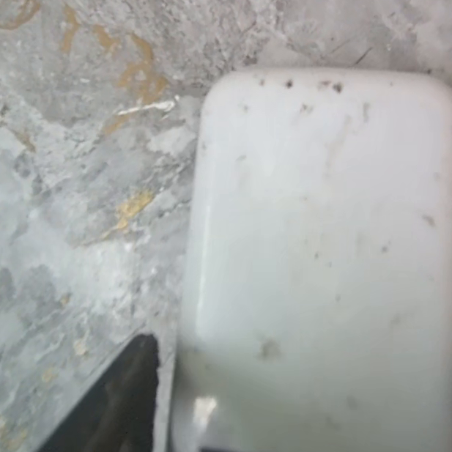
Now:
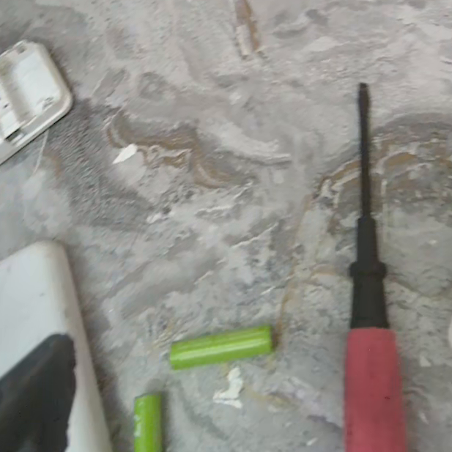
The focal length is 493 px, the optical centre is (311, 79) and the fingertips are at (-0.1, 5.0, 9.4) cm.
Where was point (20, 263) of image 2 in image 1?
[391, 113]
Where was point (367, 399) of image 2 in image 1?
out of view
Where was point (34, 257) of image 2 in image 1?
[427, 121]
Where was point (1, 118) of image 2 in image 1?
out of view
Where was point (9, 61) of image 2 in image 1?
out of view
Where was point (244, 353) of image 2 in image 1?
out of view
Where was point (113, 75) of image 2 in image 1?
out of view
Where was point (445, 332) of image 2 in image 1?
out of view
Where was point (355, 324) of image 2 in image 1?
out of view
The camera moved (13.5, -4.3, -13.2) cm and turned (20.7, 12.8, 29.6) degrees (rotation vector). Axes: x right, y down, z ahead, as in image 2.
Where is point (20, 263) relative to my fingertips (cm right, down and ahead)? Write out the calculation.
In image 1: (391, 113)
Lens distortion: small
Corrected for the turn = (391, 113) rotated by (-20.7, -12.8, -29.6) degrees = (340, 275)
Shift in x = 340 - 20 = 320 px
Pixels from centre = 340 - 311 = 29 px
Depth = (focal length × move right - pixels from centre × move ahead) / shift = (493 × 13.5 - 29 × (-13.2)) / 320 = (6655.5 - (-382.8)) / 320 = 7038.3 / 320 = 22.0 cm
Right of the camera ≈ -13.0 cm
Down from the camera ≈ 7.7 cm
Offset = (right, down, depth) - fingertips = (-13.0, 7.7, 22.0) - (-0.1, 5.0, 9.4) = (-12.9, 2.7, 12.6) cm
Between the fingers? no
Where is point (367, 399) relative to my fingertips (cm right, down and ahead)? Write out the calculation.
In image 1: out of view, so can't triangulate
Depth ≈ 17.6 cm
Right of the camera ≈ 2.0 cm
Down from the camera ≈ 10.8 cm
Offset = (right, down, depth) - fingertips = (2.0, 10.8, 17.6) - (-0.1, 5.0, 9.4) = (2.1, 5.8, 8.2) cm
Between the fingers? no
